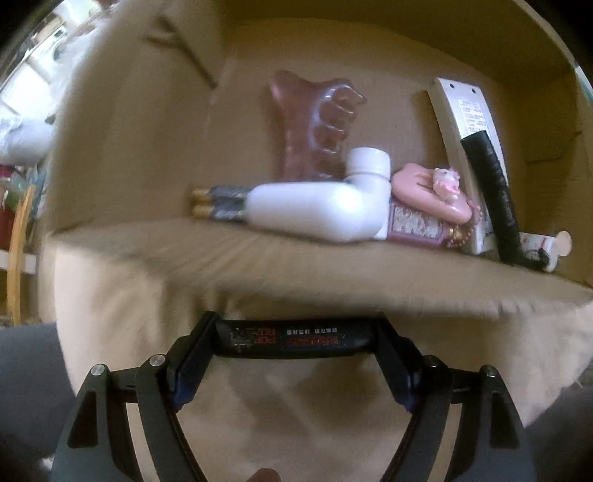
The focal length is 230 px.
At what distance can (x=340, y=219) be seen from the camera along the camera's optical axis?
6.8 centimetres

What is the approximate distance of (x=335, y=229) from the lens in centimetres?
7.0

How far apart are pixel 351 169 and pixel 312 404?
0.126 meters

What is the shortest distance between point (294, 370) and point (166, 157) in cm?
12.6

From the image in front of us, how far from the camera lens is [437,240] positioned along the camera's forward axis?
0.379 feet

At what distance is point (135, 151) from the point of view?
6.8cm

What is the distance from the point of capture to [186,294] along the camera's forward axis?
4.52 inches

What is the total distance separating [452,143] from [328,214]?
0.382 feet

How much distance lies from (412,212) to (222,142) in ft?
0.392

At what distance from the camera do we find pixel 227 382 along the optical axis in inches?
4.20

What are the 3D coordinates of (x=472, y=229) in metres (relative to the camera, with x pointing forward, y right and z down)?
(0.110, 0.111, -0.014)

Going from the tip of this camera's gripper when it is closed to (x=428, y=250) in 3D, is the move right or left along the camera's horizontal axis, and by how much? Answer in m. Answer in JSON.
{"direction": "right", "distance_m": 0.073}

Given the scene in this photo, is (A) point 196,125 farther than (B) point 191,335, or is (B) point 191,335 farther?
(A) point 196,125

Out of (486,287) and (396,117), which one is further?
(396,117)

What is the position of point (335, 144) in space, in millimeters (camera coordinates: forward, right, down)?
(119, 24, -61)

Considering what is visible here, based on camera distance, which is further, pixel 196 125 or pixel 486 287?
pixel 196 125

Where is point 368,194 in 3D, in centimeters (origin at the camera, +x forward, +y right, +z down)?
(10.4, 3.6, -2.8)

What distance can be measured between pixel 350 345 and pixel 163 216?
10.9 centimetres

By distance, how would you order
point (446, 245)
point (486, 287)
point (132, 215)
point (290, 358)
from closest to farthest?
point (486, 287) < point (132, 215) < point (290, 358) < point (446, 245)

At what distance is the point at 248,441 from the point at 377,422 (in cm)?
7.8

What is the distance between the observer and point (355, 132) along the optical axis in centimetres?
12.1

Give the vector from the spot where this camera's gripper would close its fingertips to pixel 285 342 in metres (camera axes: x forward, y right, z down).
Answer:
(-0.032, -0.004, 0.006)

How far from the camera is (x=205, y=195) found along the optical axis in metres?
0.125

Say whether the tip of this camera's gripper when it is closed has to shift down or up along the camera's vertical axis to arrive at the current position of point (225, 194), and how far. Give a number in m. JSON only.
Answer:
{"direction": "up", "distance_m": 0.067}

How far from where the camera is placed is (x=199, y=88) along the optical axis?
10.2 cm

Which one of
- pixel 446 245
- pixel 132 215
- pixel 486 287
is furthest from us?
pixel 446 245

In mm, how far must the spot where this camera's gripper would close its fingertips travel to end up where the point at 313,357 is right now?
36
